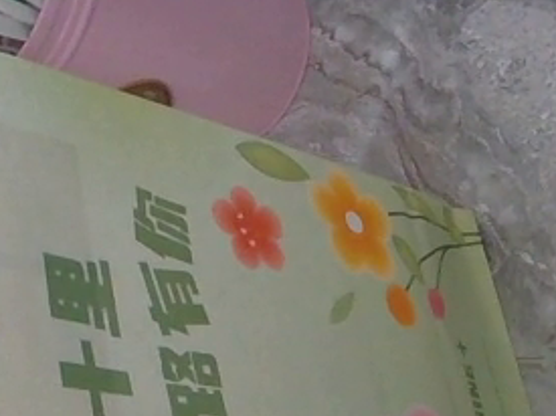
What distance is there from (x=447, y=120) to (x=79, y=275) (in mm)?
241

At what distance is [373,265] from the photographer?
0.941 ft

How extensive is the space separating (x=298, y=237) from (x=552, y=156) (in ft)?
0.461

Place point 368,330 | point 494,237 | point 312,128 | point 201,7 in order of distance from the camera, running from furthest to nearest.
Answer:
point 312,128 → point 201,7 → point 494,237 → point 368,330

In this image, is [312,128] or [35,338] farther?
[312,128]

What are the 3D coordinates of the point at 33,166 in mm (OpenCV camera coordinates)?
(-60, -10, 198)

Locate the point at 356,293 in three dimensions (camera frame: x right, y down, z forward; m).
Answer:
(0.027, 0.030, 0.271)

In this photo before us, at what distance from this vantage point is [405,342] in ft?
0.915

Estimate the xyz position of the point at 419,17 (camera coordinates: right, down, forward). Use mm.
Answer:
(72, -96, 411)

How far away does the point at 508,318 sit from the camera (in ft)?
1.121

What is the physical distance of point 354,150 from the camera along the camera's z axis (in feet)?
1.406

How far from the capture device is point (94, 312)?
7.46 inches

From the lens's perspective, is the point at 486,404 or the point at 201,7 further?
the point at 201,7

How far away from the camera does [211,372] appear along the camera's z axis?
8.11 inches

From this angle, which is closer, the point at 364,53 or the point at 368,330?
the point at 368,330

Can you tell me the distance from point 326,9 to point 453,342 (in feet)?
0.765

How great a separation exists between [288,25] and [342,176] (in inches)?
7.24

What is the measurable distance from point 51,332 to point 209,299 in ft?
0.169

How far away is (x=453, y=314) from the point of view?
1.032ft

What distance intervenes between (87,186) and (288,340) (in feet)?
0.240

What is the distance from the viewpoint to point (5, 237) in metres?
0.182

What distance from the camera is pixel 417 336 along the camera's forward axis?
287 mm

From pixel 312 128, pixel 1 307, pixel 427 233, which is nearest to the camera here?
pixel 1 307
